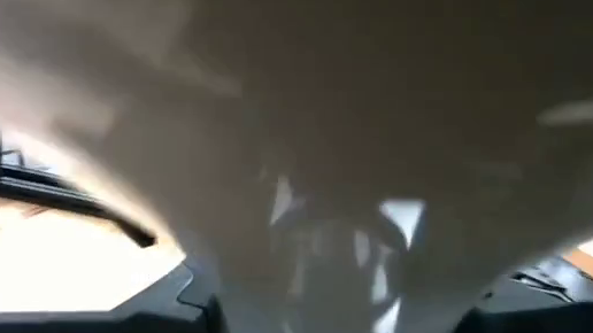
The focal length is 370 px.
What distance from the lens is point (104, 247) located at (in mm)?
381

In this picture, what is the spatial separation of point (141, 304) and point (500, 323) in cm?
5.3

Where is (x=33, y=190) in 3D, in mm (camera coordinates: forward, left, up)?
(441, 328, -29)

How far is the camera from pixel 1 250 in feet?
1.101

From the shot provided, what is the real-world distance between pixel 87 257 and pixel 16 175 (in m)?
0.211

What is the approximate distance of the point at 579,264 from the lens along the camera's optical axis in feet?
1.645

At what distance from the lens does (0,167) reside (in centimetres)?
45.2

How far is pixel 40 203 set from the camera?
44.2 centimetres

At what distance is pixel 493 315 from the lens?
0.187ft

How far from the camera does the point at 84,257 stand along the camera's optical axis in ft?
1.164

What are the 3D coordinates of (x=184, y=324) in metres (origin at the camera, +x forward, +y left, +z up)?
(0.051, 0.016, -0.022)

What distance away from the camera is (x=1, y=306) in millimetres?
268

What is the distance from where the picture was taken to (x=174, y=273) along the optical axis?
6.9 centimetres

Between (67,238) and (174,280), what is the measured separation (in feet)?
1.288

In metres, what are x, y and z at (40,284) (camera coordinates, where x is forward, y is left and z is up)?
(0.303, 0.219, -0.101)

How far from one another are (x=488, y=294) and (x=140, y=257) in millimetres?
377
